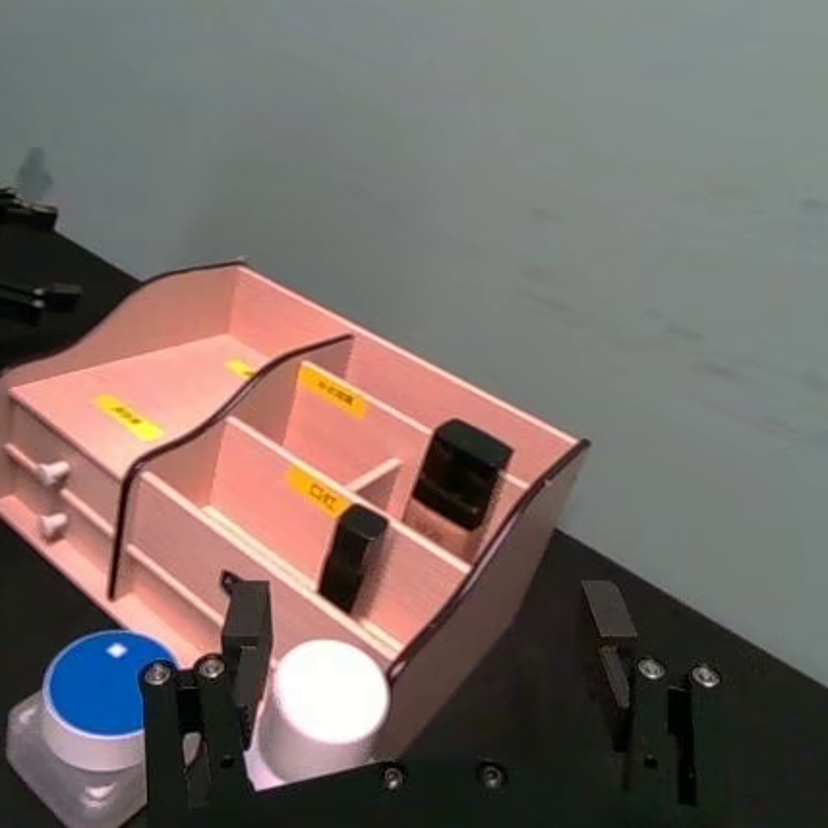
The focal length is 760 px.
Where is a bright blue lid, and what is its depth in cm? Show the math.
Location: (91, 687)
Endpoints: (80, 729), (127, 632)
Span in pixels = sqrt((127 - 80)^2 + (729 - 632)^2) = 108 px
True span: about 4.5 cm
Depth = focal length * true span / span in pixels = 760 * 4.5 / 108 = 31.7 cm
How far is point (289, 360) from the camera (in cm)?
44.3
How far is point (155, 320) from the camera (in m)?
0.497
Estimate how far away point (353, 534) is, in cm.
32.6
